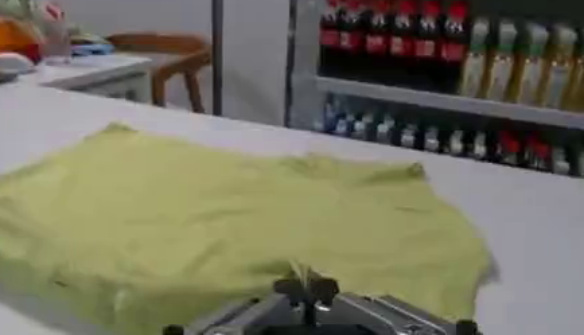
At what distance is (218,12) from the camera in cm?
209.4

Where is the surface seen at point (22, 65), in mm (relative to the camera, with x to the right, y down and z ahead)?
(-595, -224, 991)

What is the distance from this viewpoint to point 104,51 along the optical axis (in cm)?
126.2

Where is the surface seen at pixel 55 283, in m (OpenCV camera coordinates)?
(-0.164, 0.080, 0.303)

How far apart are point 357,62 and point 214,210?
3.458ft

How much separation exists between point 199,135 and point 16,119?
29.7 centimetres

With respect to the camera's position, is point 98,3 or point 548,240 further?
point 98,3

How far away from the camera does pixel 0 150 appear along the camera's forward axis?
576mm

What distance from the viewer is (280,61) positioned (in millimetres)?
2063

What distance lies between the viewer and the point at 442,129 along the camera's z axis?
1.481 m

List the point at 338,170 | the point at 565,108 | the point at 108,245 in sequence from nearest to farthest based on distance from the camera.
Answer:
the point at 108,245 < the point at 338,170 < the point at 565,108

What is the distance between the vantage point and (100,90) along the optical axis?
3.595 ft

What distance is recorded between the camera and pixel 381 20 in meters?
1.320

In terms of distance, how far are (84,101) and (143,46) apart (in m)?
1.272

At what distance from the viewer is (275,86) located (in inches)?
83.17

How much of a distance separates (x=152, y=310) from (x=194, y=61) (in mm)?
1466

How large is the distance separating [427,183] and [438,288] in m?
0.216

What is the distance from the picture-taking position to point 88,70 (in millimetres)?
1060

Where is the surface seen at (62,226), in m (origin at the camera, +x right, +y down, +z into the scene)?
(-0.212, 0.055, 0.408)

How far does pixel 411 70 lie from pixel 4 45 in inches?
42.55

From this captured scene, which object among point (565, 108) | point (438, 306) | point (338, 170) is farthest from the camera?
point (565, 108)

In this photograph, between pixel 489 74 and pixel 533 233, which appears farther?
pixel 489 74
